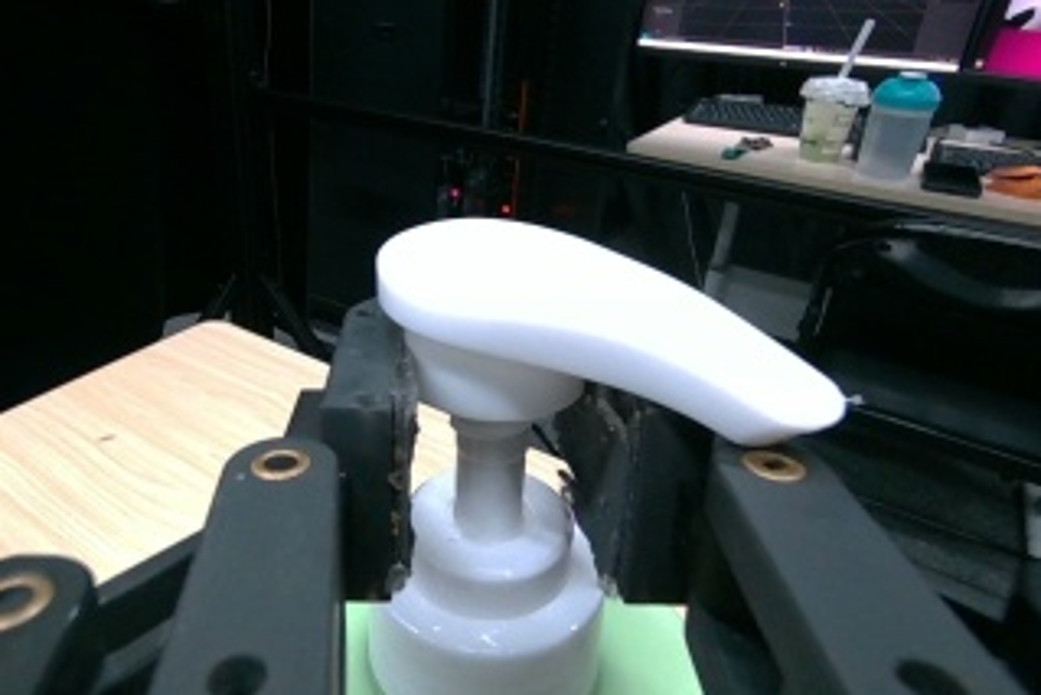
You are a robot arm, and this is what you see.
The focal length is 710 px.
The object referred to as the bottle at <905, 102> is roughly 16 cm long.
